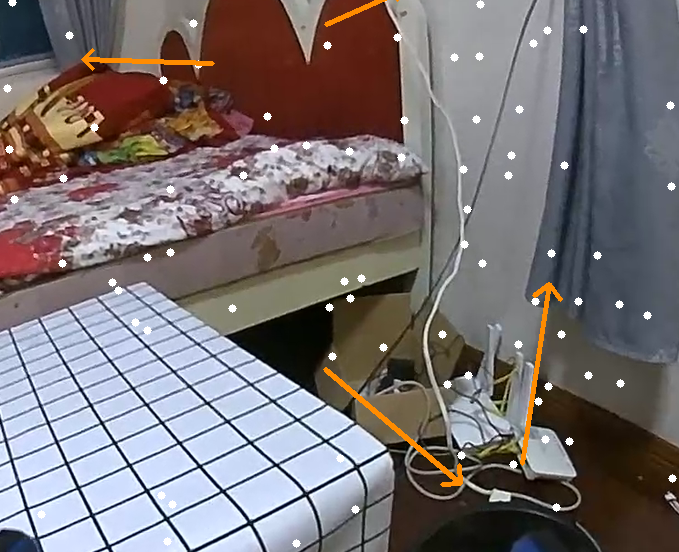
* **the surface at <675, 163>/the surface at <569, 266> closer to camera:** the surface at <675, 163>
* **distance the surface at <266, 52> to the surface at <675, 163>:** 1.218 metres
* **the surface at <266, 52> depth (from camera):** 1.582 metres
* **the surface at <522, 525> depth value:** 0.612 metres
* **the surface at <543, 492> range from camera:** 0.955 metres
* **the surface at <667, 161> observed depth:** 0.713 metres
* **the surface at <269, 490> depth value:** 0.373 metres
